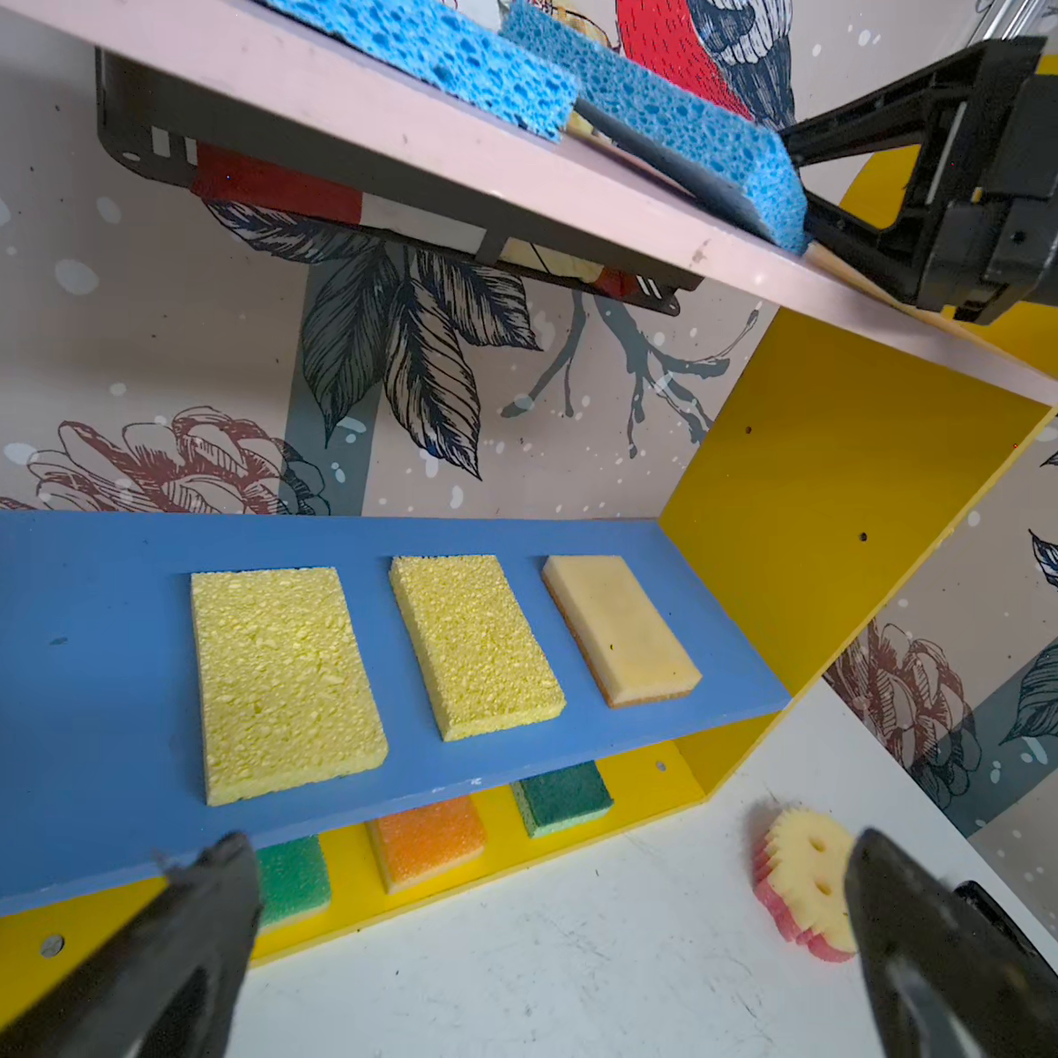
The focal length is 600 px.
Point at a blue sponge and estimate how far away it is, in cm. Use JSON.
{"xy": [702, 145], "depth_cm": 18.9}
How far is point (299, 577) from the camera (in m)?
0.345
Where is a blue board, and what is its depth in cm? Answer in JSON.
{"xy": [67, 780], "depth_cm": 24.1}
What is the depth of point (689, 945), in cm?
43.9
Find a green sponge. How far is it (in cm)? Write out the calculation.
Position in the image: (561, 799)
Edges: (520, 812), (604, 784)
Apparent size = √((604 − 520)² + (812 − 784)²) = 89 px
Physical size ≈ 7.1 cm
Depth = focal length × physical size ÷ apparent size = 600 × 7.1 ÷ 89 = 47.9 cm
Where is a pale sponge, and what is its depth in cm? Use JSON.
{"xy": [290, 714], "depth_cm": 28.1}
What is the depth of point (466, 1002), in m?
0.359
